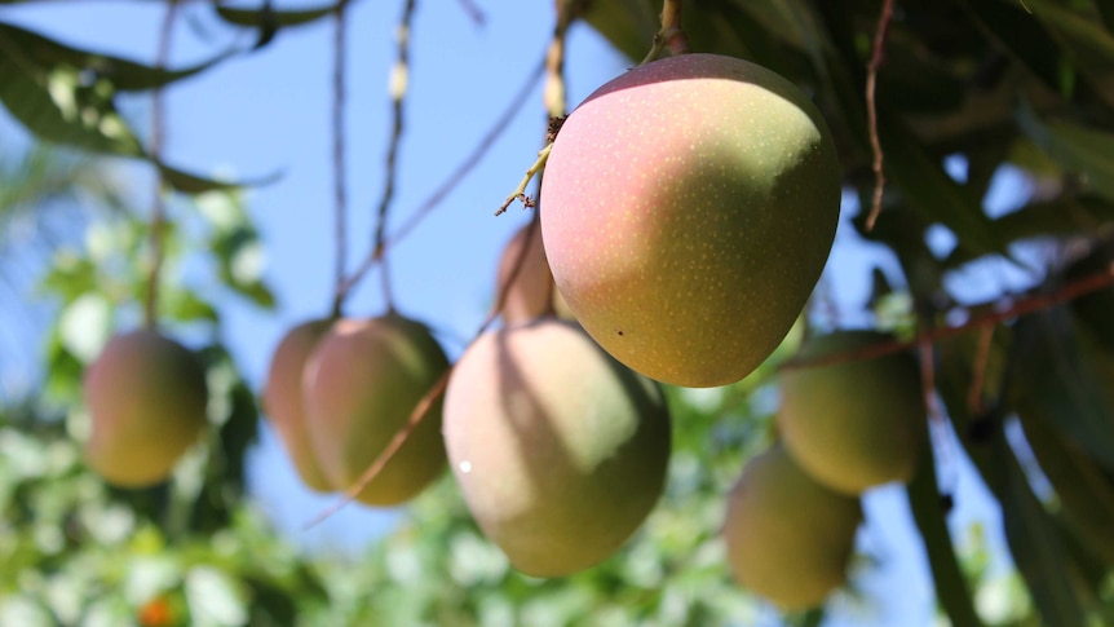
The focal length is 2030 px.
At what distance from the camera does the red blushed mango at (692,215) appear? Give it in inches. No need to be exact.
25 inches
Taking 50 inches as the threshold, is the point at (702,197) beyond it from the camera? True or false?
false
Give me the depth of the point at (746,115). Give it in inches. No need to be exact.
25 inches
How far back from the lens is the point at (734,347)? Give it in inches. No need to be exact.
25 inches
